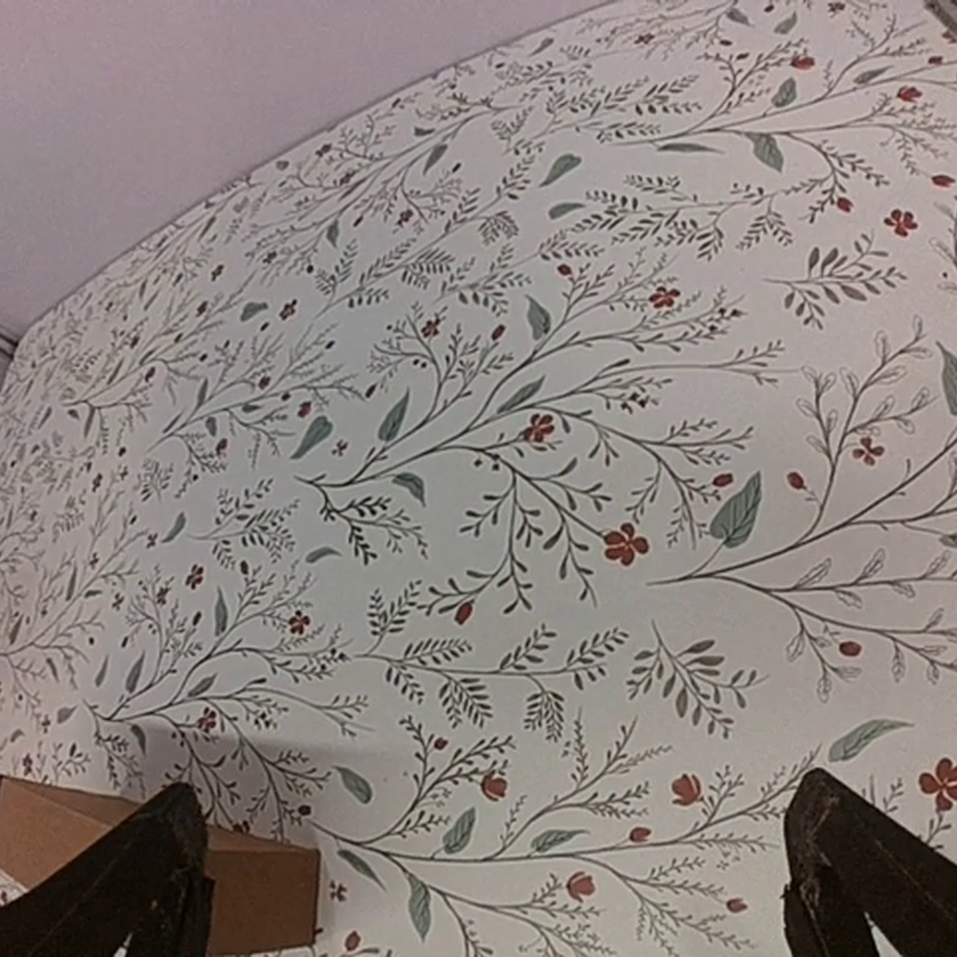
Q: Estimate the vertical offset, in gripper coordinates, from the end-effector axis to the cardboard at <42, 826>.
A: Down by 18.3 cm
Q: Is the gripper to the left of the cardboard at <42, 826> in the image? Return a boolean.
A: False
